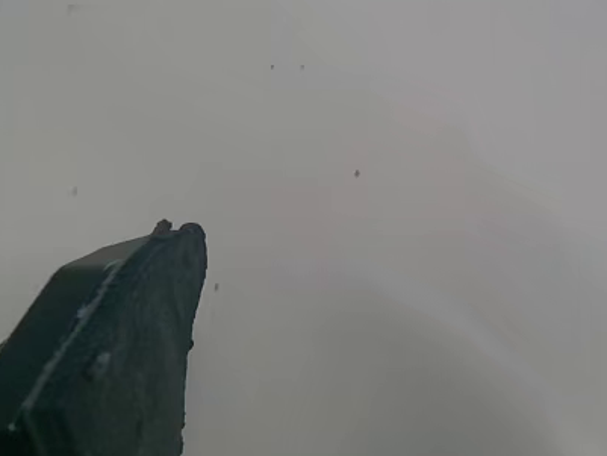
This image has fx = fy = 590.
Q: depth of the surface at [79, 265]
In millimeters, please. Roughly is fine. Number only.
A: 76
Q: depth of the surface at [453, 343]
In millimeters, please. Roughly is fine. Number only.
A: 120
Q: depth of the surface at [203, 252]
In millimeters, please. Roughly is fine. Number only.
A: 103
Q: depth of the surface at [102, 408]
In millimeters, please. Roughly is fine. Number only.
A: 62
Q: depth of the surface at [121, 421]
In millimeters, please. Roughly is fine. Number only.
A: 66
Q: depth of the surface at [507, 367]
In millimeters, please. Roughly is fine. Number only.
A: 115
